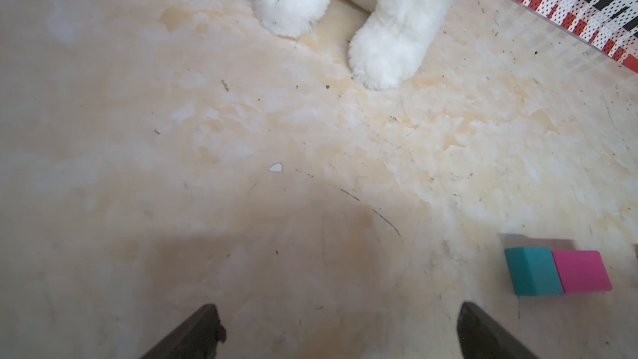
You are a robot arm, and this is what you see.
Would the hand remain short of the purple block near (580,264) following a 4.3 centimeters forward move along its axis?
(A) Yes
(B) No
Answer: (A) Yes
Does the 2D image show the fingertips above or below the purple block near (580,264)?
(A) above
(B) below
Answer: (B) below
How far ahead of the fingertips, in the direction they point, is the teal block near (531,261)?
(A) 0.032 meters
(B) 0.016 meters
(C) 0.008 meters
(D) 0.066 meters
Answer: (D) 0.066 meters
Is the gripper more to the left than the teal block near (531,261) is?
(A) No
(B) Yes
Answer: (B) Yes
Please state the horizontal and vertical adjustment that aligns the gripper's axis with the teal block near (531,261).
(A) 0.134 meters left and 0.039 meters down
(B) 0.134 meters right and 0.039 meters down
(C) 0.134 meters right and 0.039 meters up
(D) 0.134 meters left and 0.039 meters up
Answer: (B) 0.134 meters right and 0.039 meters down
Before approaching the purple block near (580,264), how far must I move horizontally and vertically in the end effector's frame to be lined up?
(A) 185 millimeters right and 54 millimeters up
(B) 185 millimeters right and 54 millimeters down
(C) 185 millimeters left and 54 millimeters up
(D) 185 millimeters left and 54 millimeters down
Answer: (B) 185 millimeters right and 54 millimeters down
